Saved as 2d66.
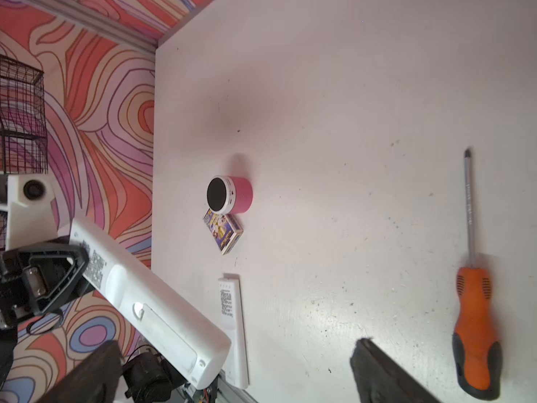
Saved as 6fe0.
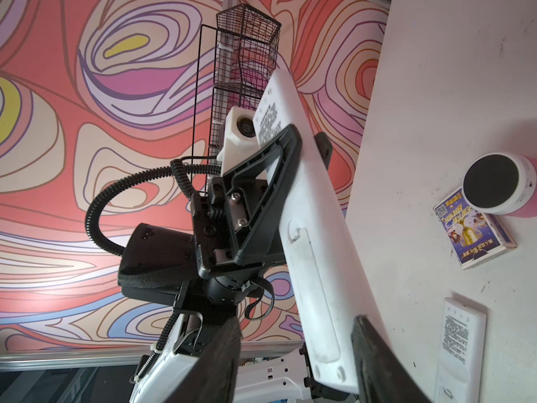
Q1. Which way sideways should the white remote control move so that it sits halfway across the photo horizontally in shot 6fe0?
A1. Left

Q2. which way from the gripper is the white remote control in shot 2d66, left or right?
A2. Left

